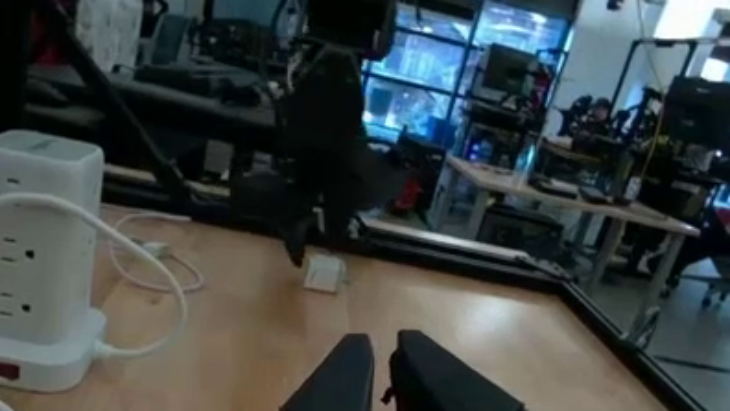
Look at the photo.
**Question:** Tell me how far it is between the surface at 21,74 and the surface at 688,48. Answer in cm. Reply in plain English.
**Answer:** Roughly 549.3 cm in a straight line.

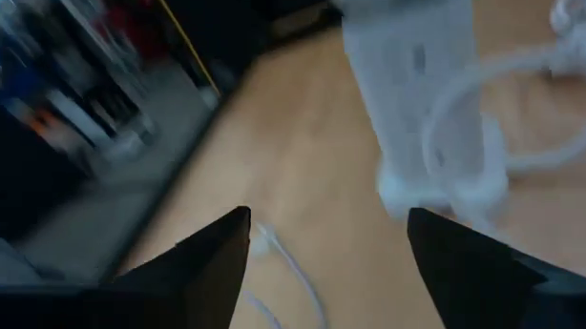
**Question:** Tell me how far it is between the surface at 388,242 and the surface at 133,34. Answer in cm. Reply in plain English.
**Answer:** Roughly 431.1 cm in a straight line.

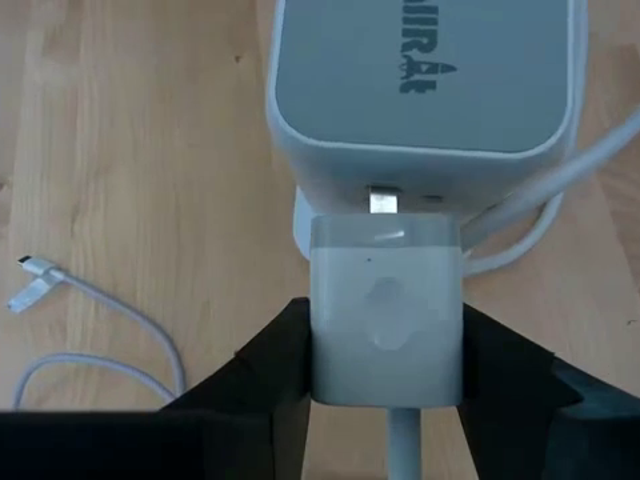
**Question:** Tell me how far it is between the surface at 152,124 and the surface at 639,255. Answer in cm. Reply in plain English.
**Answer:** Roughly 29.1 cm in a straight line.

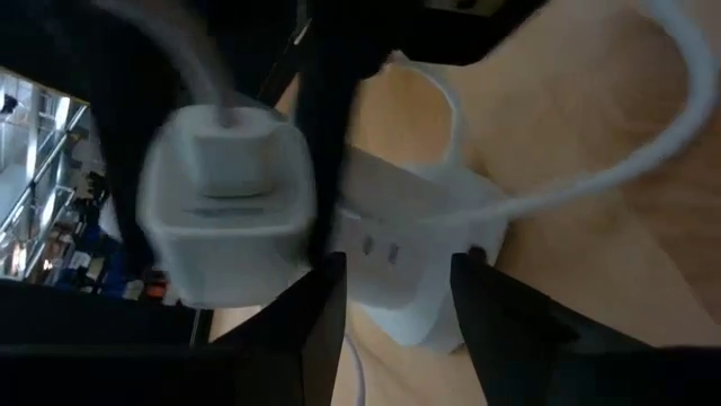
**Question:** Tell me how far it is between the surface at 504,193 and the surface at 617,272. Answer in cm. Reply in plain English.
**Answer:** Roughly 6.0 cm in a straight line.

